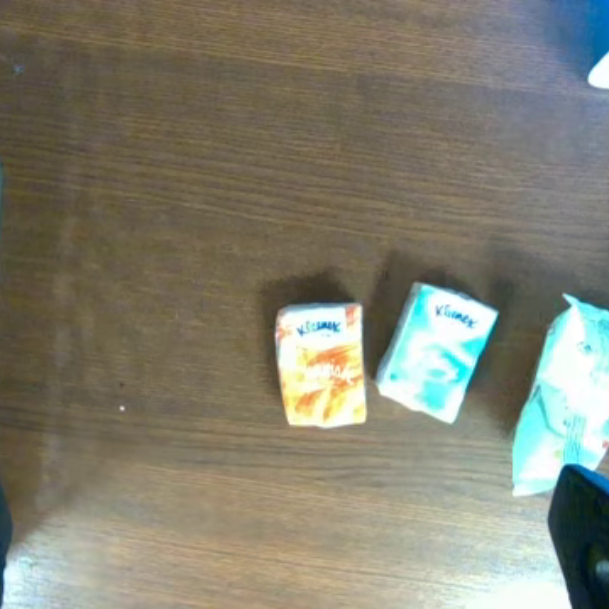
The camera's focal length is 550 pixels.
In real life, the teal tissue pack at pixel (445, 322) is about 7.8 cm long.
In real life, the orange pack at pixel (318, 329) is about 7.8 cm long.
To fit around the orange pack at pixel (318, 329), the fingers should spread 5.3 cm.
For the teal tissue pack at pixel (445, 322), the width is 5.3 cm.
The orange pack at pixel (318, 329) lies at a distance from the teal tissue pack at pixel (445, 322) of about 7.8 cm.
The z-distance from the camera to the teal tissue pack at pixel (445, 322) is 33.8 cm.
